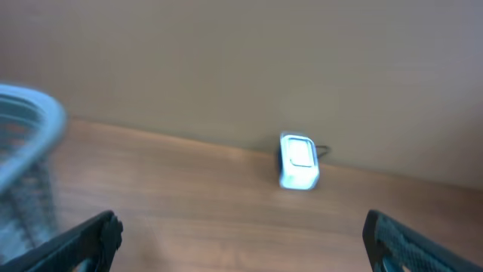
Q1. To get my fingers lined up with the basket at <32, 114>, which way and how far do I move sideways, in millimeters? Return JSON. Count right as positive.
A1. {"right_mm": -223}

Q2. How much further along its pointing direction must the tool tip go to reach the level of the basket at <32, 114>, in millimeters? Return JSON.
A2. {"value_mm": 171}

